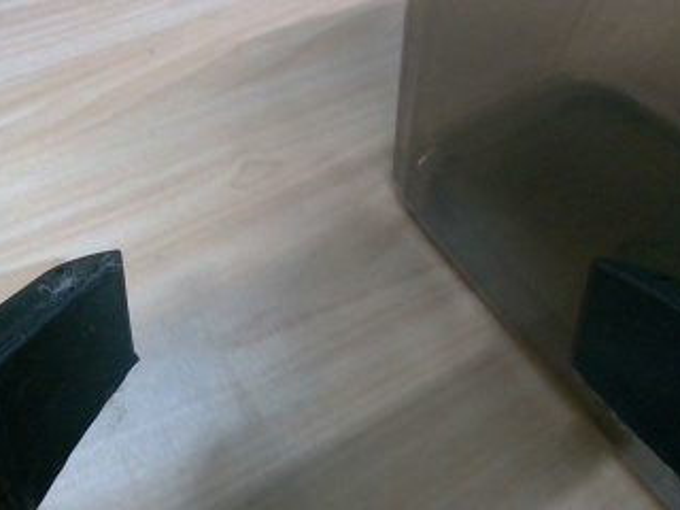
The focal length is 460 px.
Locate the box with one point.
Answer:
[602,160]

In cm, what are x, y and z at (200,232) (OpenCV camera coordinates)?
(-4.9, -0.8, 15.9)

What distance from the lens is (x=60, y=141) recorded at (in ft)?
0.584

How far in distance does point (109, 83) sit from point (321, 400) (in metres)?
0.166

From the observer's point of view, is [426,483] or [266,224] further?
[266,224]

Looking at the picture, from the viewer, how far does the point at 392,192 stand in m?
0.174

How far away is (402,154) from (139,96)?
11.7cm

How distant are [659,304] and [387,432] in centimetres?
7.8

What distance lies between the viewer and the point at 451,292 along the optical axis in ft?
0.503

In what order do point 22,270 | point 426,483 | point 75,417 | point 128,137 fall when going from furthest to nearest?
point 128,137, point 22,270, point 426,483, point 75,417

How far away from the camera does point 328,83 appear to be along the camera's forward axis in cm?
20.5

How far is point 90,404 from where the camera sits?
0.071 m

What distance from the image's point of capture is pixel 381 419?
130 mm

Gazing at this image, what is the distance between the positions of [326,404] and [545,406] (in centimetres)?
6.3

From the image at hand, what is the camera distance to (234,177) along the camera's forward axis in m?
0.173

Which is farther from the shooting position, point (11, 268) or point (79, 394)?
point (11, 268)

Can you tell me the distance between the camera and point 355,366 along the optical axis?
13.8cm

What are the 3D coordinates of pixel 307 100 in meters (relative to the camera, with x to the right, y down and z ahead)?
(-0.014, -0.066, 0.198)
